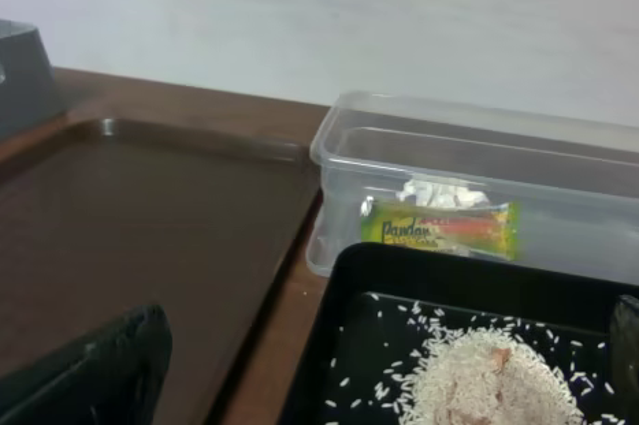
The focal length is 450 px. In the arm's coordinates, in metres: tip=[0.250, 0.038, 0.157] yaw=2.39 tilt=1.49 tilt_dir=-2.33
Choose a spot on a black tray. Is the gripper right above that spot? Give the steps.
Black tray: pixel (482, 289)
Where the gripper would land: below the image
Offset right in the image ~ 0.078 m
Offset up in the image ~ 0.164 m
Image right, in the arm's axes = (cos(yaw), sin(yaw)) = (cos(2.39), sin(2.39)) = (-0.731, 0.683)
Image up, in the arm's axes = (-sin(yaw), cos(yaw)) = (-0.683, -0.731)
Move = offset right * image right + offset up * image up = 0.078 * (-0.731, 0.683) + 0.164 * (-0.683, -0.731) = (-0.169, -0.067) m
New position = tip + move = (0.250, 0.038) + (-0.169, -0.067) = (0.081, -0.029) m
Length of the move = sqrt((-0.169)**2 + (-0.067)**2) = 0.182 m
Lined up (within 0.02 m)? 0.182 >= 0.02, so no
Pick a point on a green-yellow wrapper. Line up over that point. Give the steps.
Green-yellow wrapper: pixel (470, 231)
Where the gripper would land: below the image
Offset right in the image ~ 0.080 m
Offset up in the image ~ 0.228 m
Image right, in the arm's axes = (cos(yaw), sin(yaw)) = (cos(2.39), sin(2.39)) = (-0.731, 0.683)
Image up, in the arm's axes = (-sin(yaw), cos(yaw)) = (-0.683, -0.731)
Move = offset right * image right + offset up * image up = 0.080 * (-0.731, 0.683) + 0.228 * (-0.683, -0.731) = (-0.214, -0.112) m
New position = tip + move = (0.250, 0.038) + (-0.214, -0.112) = (0.036, -0.074) m
Length of the move = sqrt((-0.214)**2 + (-0.112)**2) = 0.242 m
Already lined up (within 0.02 m)? 0.242 >= 0.02, so no
